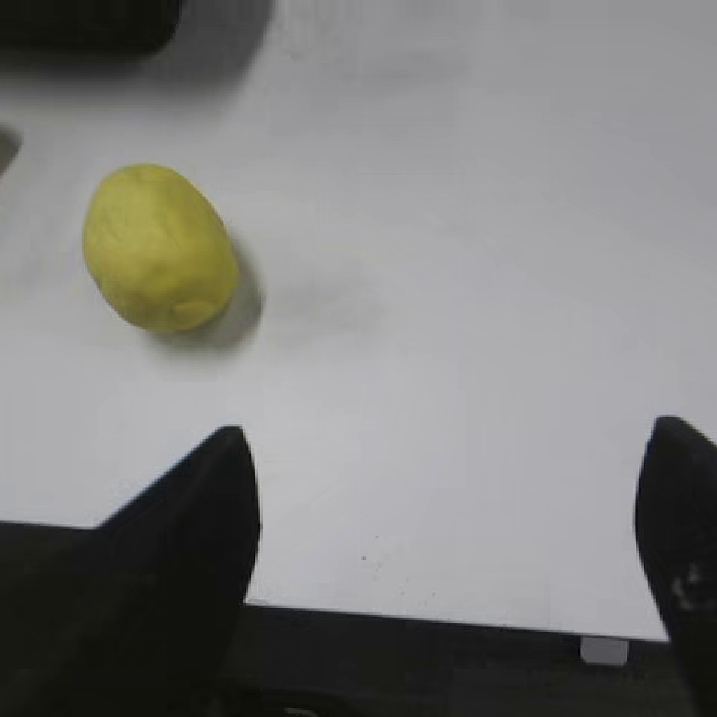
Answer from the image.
Do you know how wide the yellow lemon-like fruit located at column 160, row 247 is?
A: 61 mm
B: 92 mm

A

